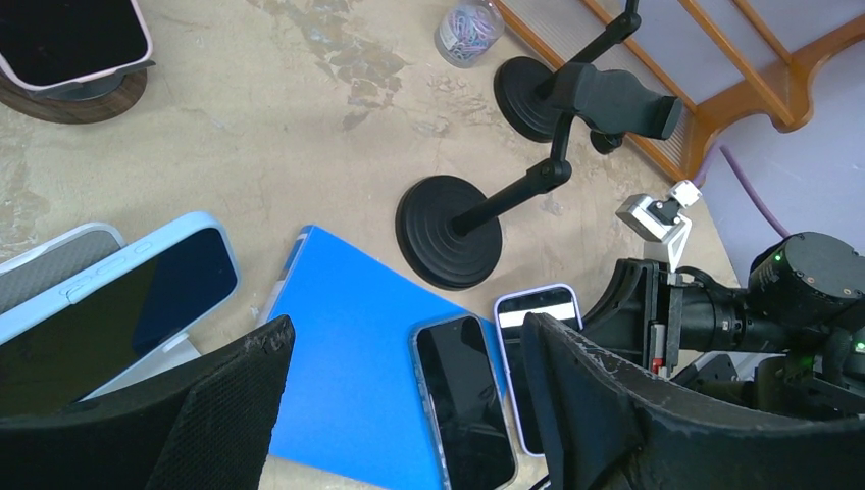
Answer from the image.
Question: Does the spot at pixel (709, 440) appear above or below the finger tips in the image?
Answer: below

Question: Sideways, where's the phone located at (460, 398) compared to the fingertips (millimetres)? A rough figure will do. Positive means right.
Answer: +26

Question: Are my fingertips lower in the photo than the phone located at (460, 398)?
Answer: no

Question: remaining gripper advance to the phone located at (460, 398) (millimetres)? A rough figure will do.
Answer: 75

